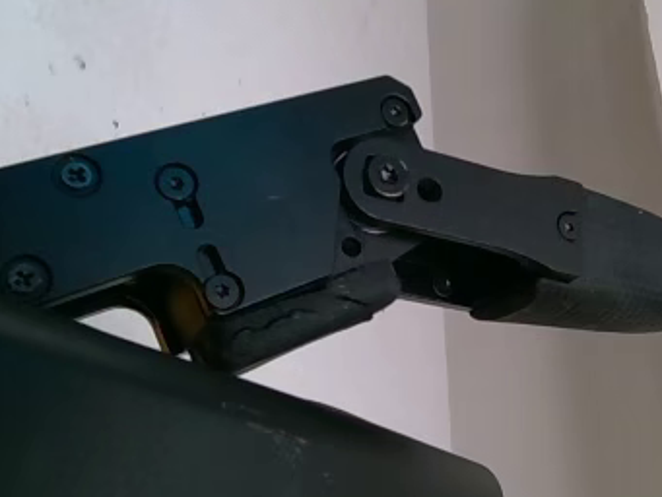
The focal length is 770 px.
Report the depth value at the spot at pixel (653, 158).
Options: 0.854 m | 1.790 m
0.854 m
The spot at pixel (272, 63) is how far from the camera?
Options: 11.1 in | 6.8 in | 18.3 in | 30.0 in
18.3 in
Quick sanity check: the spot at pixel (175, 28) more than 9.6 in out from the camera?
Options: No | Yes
Yes
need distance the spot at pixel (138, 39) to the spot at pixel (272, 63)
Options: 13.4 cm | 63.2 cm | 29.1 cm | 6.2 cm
13.4 cm
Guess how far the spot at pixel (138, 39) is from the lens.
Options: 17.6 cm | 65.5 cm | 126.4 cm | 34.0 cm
34.0 cm
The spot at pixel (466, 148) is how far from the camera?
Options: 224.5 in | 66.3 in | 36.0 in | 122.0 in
36.0 in
